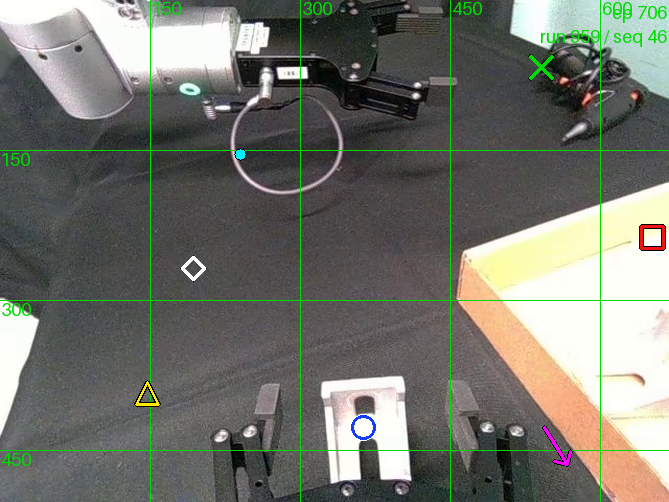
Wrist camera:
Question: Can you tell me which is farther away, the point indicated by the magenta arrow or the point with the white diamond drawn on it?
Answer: the point with the white diamond drawn on it

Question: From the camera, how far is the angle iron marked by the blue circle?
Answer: approximately 0.194 meters

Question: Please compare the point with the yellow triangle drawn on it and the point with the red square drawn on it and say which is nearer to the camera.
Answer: the point with the yellow triangle drawn on it

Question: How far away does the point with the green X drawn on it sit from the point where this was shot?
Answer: approximately 0.438 meters

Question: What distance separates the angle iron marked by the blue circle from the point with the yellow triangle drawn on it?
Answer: approximately 0.122 meters

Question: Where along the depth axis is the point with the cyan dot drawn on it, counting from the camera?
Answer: approximately 0.414 meters

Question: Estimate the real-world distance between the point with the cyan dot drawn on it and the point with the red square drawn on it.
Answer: approximately 0.351 meters

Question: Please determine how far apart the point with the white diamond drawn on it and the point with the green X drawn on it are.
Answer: approximately 0.412 meters

